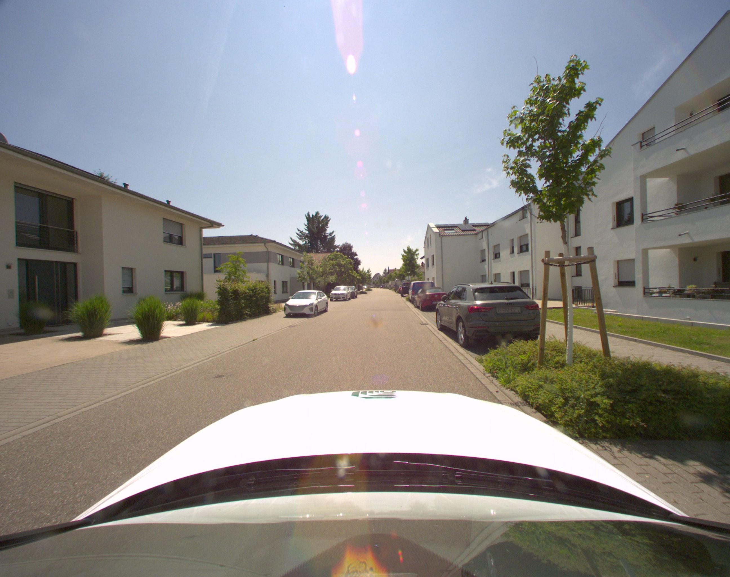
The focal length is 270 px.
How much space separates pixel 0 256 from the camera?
9.32 meters

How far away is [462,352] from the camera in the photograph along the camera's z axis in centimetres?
635

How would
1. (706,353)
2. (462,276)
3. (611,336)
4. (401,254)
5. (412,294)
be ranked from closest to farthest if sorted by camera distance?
1. (706,353)
2. (611,336)
3. (412,294)
4. (401,254)
5. (462,276)

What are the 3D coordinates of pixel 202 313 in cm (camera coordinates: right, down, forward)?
(-802, 127, 1307)

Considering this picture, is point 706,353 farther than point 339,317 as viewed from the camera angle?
No

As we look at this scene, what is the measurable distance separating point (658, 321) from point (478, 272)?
23.5 meters

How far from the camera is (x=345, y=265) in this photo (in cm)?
5564

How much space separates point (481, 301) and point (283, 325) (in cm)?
893

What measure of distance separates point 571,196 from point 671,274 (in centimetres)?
1182

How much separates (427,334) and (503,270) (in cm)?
2055

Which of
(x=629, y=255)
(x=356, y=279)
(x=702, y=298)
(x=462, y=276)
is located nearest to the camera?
(x=702, y=298)

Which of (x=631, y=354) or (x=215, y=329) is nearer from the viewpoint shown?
(x=631, y=354)

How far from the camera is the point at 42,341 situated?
8196 millimetres

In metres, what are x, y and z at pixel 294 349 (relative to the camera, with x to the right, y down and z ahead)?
(-2.01, 1.63, 7.26)

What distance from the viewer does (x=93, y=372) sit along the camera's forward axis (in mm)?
5621

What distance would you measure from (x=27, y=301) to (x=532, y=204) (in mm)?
14715

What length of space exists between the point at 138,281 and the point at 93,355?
804 cm

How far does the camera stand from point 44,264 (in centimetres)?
1062

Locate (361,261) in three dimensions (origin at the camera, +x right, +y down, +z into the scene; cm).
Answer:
(-227, -650, 7013)

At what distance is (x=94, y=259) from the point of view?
464 inches

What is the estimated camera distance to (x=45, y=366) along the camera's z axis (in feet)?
19.8

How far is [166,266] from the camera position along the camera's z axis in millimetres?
15108

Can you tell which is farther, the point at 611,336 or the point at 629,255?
the point at 629,255
